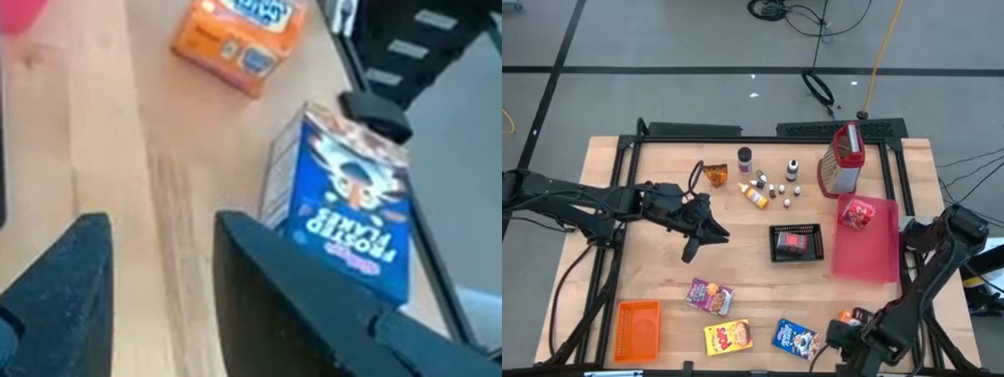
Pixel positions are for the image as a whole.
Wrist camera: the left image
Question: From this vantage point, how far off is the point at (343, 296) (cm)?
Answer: 8.3 centimeters

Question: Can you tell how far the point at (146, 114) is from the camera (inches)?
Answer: 17.8 inches

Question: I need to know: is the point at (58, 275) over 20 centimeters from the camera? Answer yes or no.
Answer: no

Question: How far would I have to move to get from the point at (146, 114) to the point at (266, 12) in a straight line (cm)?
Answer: 12.0 centimeters

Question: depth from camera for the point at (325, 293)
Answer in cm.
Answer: 8.3 centimeters

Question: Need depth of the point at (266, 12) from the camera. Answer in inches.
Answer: 20.0 inches

